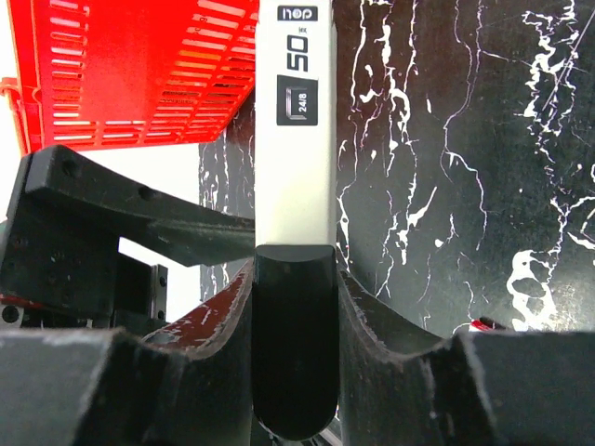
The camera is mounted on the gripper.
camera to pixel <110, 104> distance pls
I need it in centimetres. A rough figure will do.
38 cm
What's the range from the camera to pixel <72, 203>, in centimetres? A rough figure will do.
15 cm
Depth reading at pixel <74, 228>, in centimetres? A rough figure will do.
15 cm
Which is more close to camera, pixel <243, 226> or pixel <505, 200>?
Pixel <243, 226>
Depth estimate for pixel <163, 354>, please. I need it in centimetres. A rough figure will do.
5 cm
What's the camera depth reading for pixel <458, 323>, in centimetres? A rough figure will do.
24 cm
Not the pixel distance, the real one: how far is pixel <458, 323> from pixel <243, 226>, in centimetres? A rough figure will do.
16 cm
